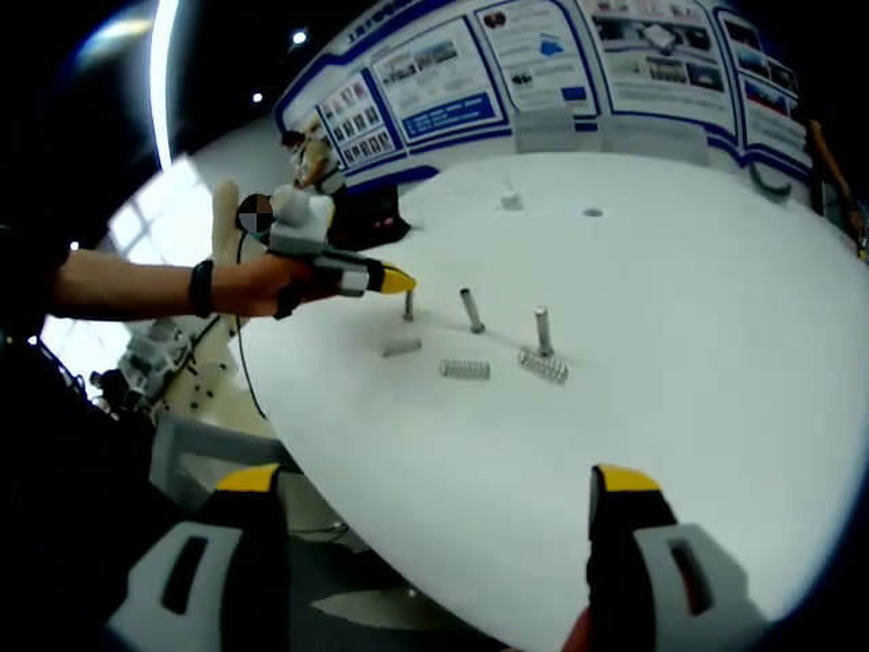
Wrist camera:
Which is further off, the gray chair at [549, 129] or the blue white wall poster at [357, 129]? the blue white wall poster
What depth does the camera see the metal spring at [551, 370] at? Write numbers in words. twenty-six centimetres
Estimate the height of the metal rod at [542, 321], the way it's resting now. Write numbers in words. five centimetres
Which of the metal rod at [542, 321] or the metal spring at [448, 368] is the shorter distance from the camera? the metal rod
